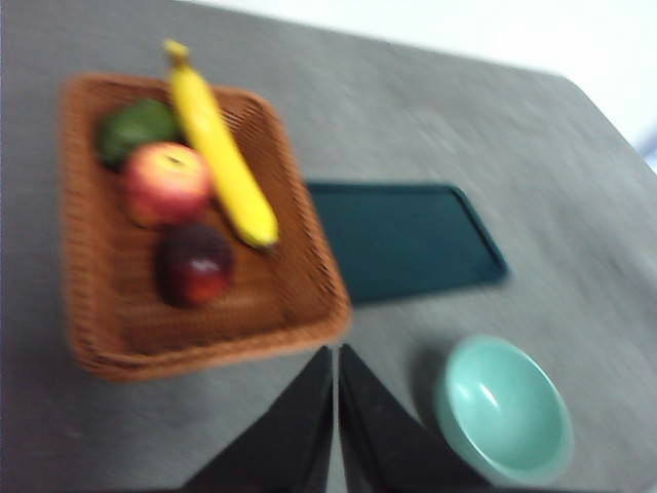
Prompt: Work out the vector from the gripper's fingertips to the long yellow banana, giving x, y, z in cm along the camera axes x right, y down, z forward.
Response: [-10.7, -11.6, 30.6]

